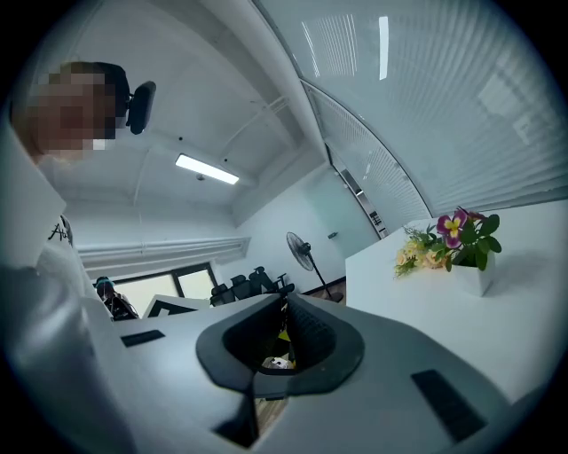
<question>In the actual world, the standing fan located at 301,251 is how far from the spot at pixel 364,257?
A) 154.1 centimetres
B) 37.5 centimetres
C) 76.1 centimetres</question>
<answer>A</answer>
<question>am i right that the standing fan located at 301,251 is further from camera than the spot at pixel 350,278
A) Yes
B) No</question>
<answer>A</answer>
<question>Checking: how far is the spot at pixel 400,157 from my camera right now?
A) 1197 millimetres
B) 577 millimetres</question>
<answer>B</answer>
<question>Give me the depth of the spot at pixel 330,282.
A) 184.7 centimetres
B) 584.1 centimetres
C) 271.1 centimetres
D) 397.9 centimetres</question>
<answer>C</answer>
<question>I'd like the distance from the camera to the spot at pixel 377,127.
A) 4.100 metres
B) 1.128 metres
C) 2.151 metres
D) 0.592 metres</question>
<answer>D</answer>
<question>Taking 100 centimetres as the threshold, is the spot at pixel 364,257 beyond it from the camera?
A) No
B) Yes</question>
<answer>A</answer>
